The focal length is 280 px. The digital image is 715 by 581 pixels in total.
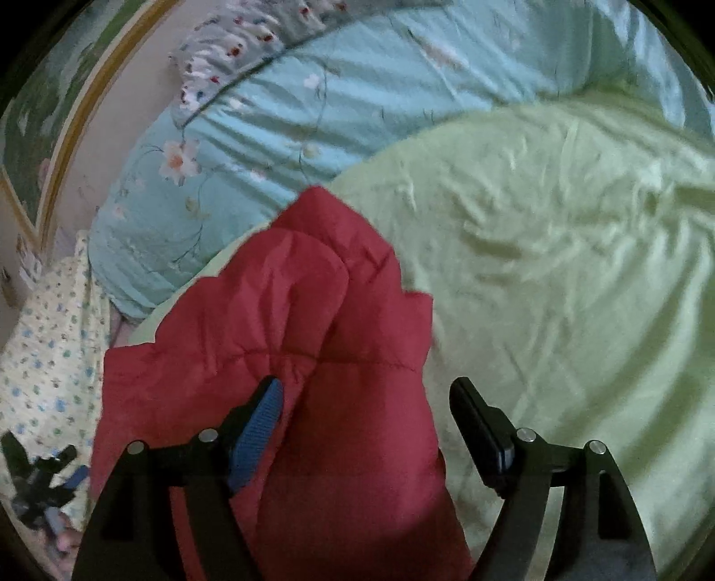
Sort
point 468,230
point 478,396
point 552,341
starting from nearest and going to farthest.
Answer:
1. point 478,396
2. point 552,341
3. point 468,230

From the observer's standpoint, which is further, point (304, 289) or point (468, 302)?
point (468, 302)

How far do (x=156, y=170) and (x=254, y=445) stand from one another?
1.935 feet

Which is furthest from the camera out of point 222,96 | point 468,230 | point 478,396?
point 222,96

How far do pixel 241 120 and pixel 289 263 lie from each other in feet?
1.278

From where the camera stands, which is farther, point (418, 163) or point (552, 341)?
point (418, 163)

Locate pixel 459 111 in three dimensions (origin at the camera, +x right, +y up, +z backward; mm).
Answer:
(169, 335, -369)

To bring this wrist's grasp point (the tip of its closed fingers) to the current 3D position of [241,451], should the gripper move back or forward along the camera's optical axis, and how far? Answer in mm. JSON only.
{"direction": "back", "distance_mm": 59}

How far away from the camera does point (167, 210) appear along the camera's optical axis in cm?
45.2

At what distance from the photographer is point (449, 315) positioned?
0.643 feet

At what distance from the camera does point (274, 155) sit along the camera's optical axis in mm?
419

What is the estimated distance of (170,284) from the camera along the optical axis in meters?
0.586

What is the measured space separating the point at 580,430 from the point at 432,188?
0.295m

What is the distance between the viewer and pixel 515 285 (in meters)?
0.175

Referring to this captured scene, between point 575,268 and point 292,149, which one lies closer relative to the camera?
point 575,268

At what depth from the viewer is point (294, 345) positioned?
0.152 meters

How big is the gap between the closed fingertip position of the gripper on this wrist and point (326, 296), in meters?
0.054

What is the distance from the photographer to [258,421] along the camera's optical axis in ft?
0.286

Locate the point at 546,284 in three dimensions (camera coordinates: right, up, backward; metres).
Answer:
(0.127, 0.014, -0.158)

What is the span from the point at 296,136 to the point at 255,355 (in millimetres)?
408

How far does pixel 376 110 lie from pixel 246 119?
22.8 centimetres

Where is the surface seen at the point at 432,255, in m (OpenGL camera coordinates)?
(0.066, 0.046, -0.249)

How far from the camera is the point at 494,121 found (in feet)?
1.090

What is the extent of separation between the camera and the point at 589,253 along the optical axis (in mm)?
148

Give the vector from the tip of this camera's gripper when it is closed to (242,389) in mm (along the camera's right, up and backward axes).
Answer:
(-69, -12, -13)

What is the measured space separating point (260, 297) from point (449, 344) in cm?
13.0

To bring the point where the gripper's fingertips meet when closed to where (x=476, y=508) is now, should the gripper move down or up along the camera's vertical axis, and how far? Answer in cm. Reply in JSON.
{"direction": "down", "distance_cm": 6.1}
